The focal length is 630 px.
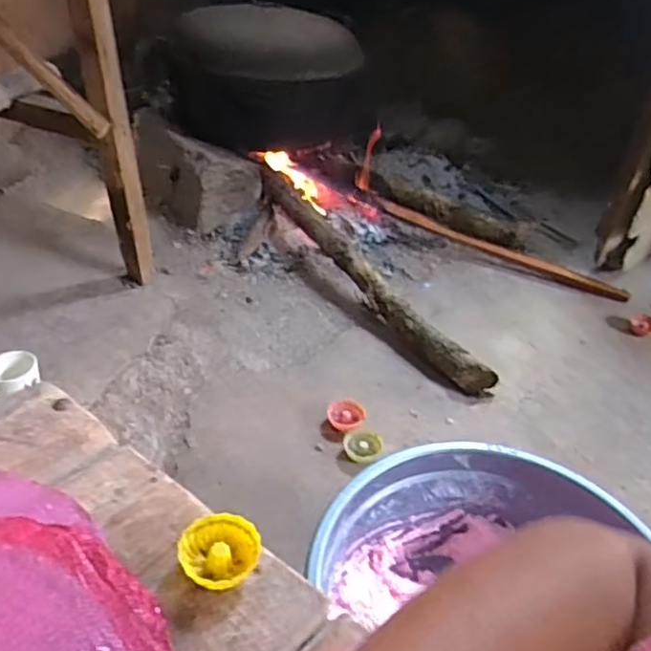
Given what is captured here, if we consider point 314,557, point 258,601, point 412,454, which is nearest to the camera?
point 258,601

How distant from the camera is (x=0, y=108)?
3.881 ft

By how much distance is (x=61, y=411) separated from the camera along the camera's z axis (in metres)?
0.619

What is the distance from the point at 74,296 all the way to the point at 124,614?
0.983 m

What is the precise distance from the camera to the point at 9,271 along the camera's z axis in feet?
4.521

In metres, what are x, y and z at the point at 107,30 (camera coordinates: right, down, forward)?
(-0.370, -0.501, 1.078)

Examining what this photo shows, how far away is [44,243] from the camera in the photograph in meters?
1.516

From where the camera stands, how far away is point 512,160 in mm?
1960

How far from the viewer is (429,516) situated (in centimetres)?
86.0

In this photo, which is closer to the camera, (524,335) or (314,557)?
(314,557)

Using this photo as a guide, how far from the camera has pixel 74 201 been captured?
5.585 ft

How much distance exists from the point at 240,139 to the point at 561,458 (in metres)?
1.162

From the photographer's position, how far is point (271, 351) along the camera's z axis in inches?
49.51

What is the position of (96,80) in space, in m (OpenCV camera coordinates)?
(-0.402, -0.429, 1.113)

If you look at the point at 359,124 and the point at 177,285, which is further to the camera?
the point at 359,124

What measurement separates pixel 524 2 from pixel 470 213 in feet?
2.036

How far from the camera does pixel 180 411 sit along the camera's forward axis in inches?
43.04

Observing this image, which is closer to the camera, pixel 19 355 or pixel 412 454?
pixel 412 454

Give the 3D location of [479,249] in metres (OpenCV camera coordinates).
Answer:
(0.387, -0.190, 1.592)

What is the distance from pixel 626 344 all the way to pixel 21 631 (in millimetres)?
1235

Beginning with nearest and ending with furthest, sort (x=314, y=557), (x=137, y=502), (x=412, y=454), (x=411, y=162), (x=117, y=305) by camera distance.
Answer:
(x=137, y=502)
(x=314, y=557)
(x=412, y=454)
(x=117, y=305)
(x=411, y=162)

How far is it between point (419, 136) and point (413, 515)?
1.284m

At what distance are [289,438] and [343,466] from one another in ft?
0.322
